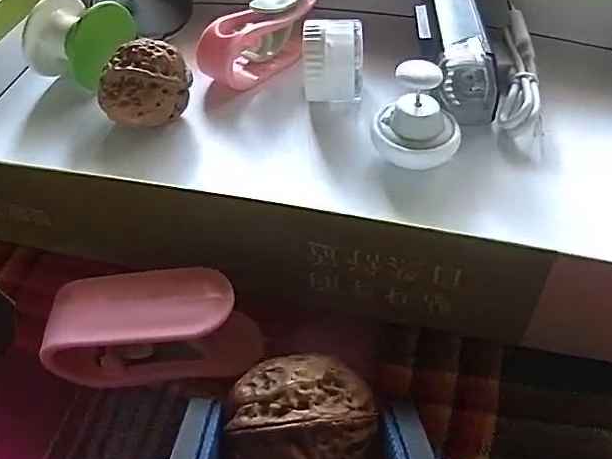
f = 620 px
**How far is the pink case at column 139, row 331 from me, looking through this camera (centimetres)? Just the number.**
12.2

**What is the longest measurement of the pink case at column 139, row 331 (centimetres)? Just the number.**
4.6

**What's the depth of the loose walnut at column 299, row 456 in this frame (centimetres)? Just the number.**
10.8

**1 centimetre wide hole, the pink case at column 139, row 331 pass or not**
Nope.

